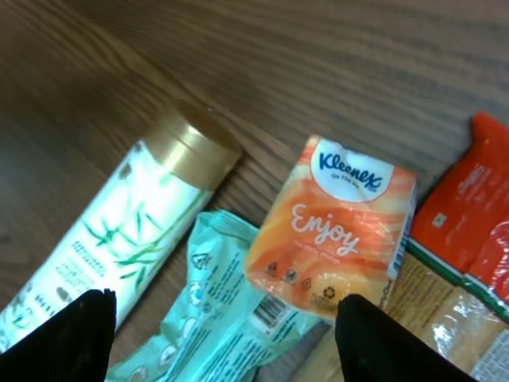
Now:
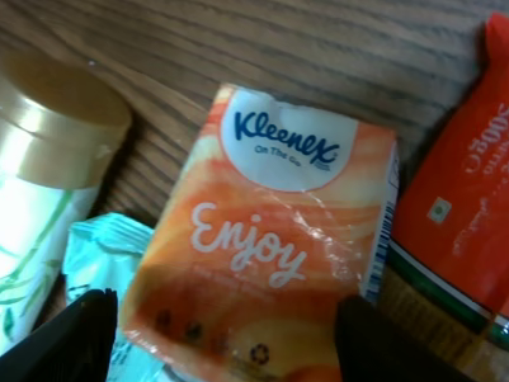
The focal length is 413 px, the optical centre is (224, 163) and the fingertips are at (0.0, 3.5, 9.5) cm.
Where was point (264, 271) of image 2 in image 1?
[334, 245]
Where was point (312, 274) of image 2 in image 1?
[362, 250]
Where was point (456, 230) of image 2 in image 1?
[448, 231]
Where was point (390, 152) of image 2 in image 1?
[412, 185]
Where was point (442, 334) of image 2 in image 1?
[436, 287]
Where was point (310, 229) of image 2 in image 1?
[362, 224]
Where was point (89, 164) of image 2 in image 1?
[216, 175]
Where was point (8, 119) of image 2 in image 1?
[178, 139]
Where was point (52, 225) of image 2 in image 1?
[187, 212]
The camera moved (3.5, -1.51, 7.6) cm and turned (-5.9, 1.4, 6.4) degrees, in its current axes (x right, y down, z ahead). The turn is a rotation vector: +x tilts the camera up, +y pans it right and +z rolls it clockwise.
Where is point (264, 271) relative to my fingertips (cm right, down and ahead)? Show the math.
In image 1: (334, 245)
Lens distortion: small
Corrected for the turn = (334, 245) rotated by (5.9, -1.4, -6.4) degrees = (328, 189)
Parallax in y = 189 - 271 = -82 px
Pixels from centre = 189 - 163 = 26 px
Depth = (focal length * move down - pixels from centre * move ahead) / parallax = (413 * (-1.51) - 26 * 7.6) / (-82) = (-623.63 - 197.6) / (-82) = -821.23 / (-82) = 10.0 cm
Right of the camera = (x - centre x) * depth / focal length = (264 - 224) * 10.0 / 413 = 1.0 cm
Down from the camera = (y - centre y) * depth / focal length = (271 - 163) * 10.0 / 413 = 2.6 cm
From the fingertips = (right, down, depth) - fingertips = (1.0, 2.6, 10.0) - (0.0, 3.5, 9.5) = (1.0, -0.9, 0.5) cm
If I closed now, would that point be between the fingertips? maybe
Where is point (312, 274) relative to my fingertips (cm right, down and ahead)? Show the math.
In image 1: (362, 250)
Lens distortion: small
Corrected for the turn = (362, 250) rotated by (5.9, -1.4, -6.4) degrees = (355, 191)
Parallax in y = 191 - 274 = -83 px
Pixels from centre = 191 - 163 = 28 px
Depth = (focal length * move down - pixels from centre * move ahead) / parallax = (413 * (-1.51) - 28 * 7.6) / (-83) = (-623.63 - 212.8) / (-83) = -836.43 / (-83) = 10.1 cm
Right of the camera = (x - centre x) * depth / focal length = (312 - 224) * 10.1 / 413 = 2.2 cm
Down from the camera = (y - centre y) * depth / focal length = (274 - 163) * 10.1 / 413 = 2.7 cm
From the fingertips = (right, down, depth) - fingertips = (2.2, 2.7, 10.1) - (0.0, 3.5, 9.5) = (2.2, -0.8, 0.6) cm
If I closed now, would that point be between the fingertips? maybe
